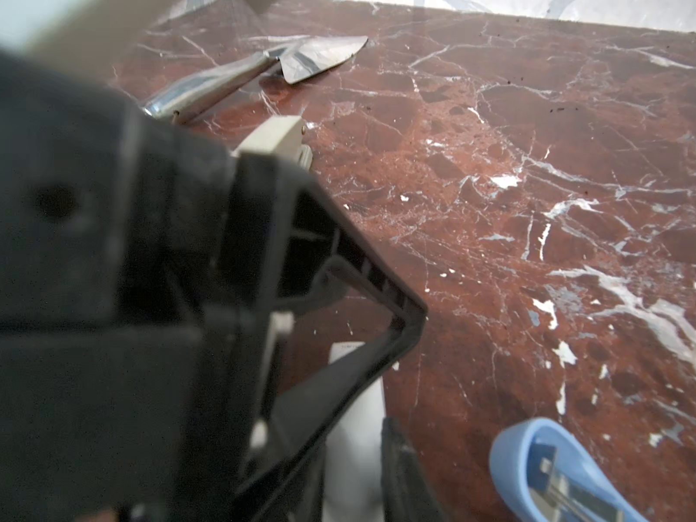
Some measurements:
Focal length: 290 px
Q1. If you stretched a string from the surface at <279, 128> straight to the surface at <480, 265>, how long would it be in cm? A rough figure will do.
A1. 15 centimeters or so.

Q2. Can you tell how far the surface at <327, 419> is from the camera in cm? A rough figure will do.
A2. About 7 centimeters from the camera.

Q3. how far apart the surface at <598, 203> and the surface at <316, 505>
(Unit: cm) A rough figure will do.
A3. approx 24 centimeters

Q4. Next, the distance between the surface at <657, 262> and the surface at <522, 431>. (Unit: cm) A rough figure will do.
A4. Somewhere around 16 centimeters.

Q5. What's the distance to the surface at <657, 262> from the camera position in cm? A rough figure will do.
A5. 17 centimeters.

